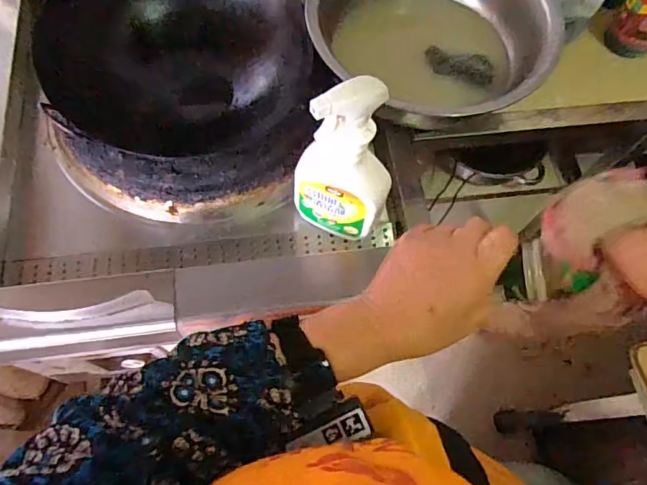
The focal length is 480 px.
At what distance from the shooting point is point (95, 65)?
0.69 metres

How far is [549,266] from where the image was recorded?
0.35 m

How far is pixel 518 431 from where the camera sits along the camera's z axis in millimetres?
1250

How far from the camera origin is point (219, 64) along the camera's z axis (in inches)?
31.85

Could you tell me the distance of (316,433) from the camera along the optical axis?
35.0 centimetres

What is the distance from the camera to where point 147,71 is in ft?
2.39

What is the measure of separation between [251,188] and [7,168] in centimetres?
35.5

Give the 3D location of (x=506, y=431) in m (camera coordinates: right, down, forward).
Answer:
(0.481, 0.498, 1.258)

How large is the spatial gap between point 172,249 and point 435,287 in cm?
46.0

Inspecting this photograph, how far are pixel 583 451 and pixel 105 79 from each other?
1.31m

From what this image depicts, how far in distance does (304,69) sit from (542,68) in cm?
33.6

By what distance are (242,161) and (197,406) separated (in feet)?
1.47

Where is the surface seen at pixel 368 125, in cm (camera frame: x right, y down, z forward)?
(5.1, -13.3, 55.1)

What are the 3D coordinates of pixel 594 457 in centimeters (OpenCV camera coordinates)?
(65.7, 52.3, 116.4)

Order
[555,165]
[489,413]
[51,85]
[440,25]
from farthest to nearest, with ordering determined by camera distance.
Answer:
[489,413], [555,165], [440,25], [51,85]

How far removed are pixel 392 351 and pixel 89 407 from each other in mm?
204

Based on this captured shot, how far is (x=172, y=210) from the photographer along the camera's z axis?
27.18 inches

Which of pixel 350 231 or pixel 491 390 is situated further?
pixel 491 390

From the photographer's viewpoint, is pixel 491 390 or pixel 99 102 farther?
pixel 491 390

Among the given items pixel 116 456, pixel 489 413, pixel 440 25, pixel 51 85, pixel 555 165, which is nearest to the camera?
pixel 116 456

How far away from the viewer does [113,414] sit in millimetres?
290

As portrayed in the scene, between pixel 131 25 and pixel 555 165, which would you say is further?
pixel 555 165

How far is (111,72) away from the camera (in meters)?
0.70
